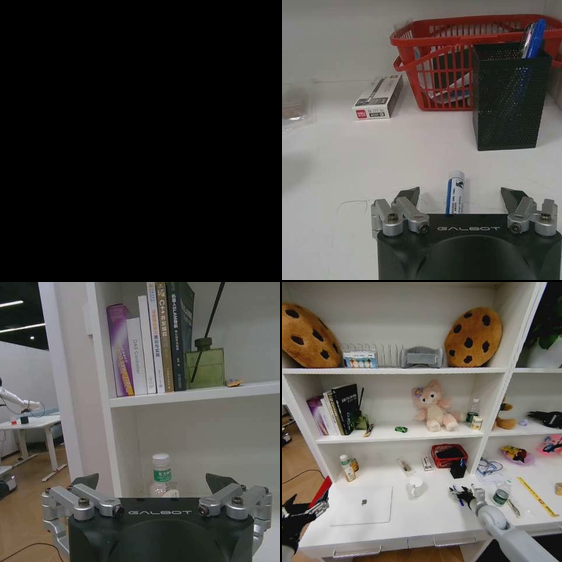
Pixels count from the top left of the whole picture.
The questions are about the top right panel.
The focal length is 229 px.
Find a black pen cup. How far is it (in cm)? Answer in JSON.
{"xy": [507, 95], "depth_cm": 24.0}
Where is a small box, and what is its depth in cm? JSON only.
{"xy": [377, 95], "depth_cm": 38.3}
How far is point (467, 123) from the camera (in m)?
0.336
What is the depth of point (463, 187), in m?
0.220
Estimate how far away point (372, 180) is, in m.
0.250
